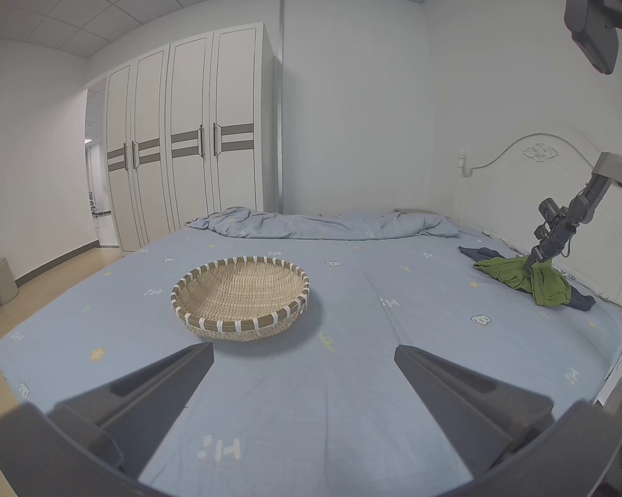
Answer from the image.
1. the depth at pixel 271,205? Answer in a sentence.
Pixel 271,205 sits 1.69m from the camera.
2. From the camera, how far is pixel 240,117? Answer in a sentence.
Pixel 240,117 sits 1.20m from the camera.
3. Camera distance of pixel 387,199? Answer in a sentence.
The distance from the camera to pixel 387,199 is 1.91m.
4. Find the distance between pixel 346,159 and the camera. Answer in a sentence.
The range from the camera to pixel 346,159 is 1.79m.
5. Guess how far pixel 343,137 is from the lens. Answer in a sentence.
The photo places pixel 343,137 at a depth of 1.72m.
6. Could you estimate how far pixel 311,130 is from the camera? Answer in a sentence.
The z-distance from the camera to pixel 311,130 is 1.70m.
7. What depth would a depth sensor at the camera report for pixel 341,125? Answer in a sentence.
The depth of pixel 341,125 is 1.69m.
